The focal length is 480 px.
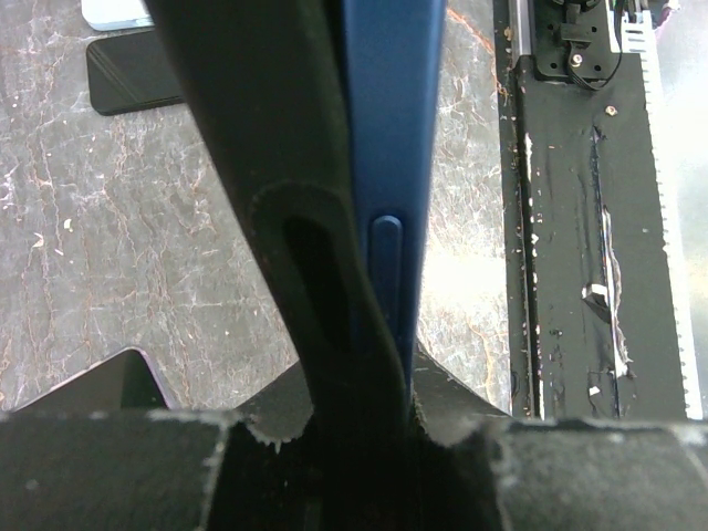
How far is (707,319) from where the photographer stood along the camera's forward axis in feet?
1.22

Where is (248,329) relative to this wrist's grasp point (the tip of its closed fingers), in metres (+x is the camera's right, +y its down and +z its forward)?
(-0.085, 0.030, 0.221)

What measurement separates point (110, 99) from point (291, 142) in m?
0.43

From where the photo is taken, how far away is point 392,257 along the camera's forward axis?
2.36 inches

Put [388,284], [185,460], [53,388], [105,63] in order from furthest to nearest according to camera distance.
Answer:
[105,63] → [53,388] → [388,284] → [185,460]

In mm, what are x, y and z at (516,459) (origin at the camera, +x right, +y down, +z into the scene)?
(11, 13, 32)

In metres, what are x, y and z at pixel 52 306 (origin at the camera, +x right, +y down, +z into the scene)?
(-0.229, 0.032, 0.372)

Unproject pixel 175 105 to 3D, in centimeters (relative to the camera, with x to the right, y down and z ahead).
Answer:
(-15.1, -13.6, 41.1)

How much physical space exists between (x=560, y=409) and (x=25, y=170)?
0.47 meters

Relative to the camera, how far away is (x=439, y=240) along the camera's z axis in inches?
15.27

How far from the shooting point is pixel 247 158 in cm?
4.9

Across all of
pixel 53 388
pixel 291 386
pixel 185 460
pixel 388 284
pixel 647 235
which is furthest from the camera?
pixel 647 235

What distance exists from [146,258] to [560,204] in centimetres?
33.9

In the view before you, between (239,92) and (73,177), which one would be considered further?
(73,177)

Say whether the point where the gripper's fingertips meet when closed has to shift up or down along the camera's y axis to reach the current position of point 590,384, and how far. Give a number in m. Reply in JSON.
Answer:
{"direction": "down", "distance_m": 0.073}

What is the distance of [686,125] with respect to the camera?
1.346 feet

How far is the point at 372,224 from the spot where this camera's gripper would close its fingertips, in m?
0.10

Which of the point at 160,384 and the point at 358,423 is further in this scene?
the point at 160,384

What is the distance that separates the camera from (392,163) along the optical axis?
0.170 ft

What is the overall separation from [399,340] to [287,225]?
2.5 cm

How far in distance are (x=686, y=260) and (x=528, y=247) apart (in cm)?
13.3

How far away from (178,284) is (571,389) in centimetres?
31.5

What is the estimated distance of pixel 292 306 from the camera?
2.41 inches

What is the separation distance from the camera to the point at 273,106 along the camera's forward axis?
45 mm

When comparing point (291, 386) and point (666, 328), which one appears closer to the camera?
point (291, 386)

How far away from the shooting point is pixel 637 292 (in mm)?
376

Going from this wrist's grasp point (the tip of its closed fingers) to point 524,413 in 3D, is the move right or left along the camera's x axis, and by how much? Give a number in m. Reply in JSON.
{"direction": "right", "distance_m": 0.126}
